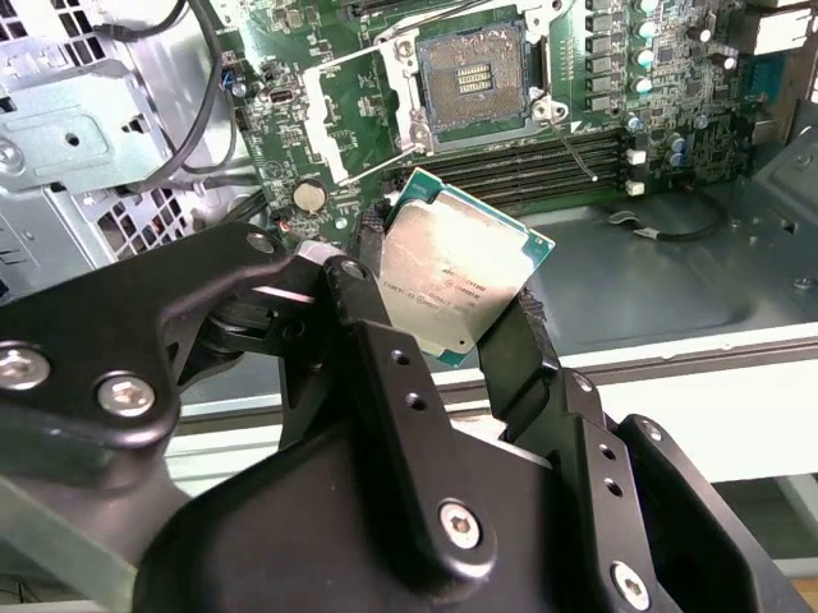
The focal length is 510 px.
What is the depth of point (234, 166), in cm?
33.7
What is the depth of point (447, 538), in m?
0.060
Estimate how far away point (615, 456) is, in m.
0.095
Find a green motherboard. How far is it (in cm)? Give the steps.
Location: (552, 105)
Opposite edges: (239, 123), (752, 123)
Size in pixels = 752 - 239 = 513 px
True size ≈ 29.2 cm
Distance = focal length × true size / size in pixels = 510 × 29.2 / 513 = 29.0 cm
